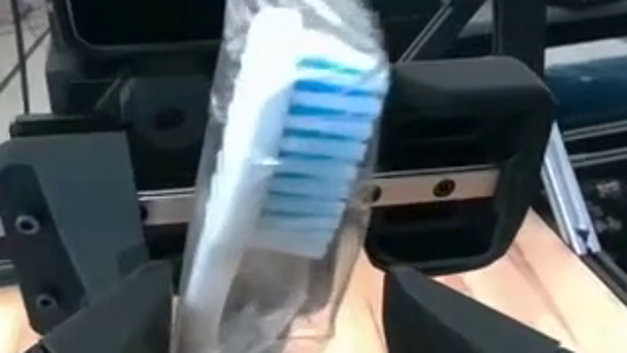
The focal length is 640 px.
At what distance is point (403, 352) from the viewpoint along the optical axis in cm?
9.9

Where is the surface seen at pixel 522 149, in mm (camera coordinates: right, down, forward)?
(51, -7, 167)

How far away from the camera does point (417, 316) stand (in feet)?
0.306

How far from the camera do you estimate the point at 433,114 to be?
16.1 cm

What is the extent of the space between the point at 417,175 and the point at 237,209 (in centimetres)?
7.9

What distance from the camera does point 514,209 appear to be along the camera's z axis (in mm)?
175

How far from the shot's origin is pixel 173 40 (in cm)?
16.4

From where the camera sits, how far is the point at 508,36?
1.909 feet

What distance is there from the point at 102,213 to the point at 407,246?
0.083 metres

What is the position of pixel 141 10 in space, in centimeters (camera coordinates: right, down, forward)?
(-4.4, -4.2, 15.9)

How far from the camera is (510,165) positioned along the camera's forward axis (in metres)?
0.169

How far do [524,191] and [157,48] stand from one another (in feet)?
0.331

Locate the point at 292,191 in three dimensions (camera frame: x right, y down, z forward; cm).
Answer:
(-0.4, 0.2, 9.8)

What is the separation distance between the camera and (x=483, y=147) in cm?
16.9

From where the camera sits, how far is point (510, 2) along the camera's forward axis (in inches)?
22.34

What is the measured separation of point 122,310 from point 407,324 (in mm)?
42
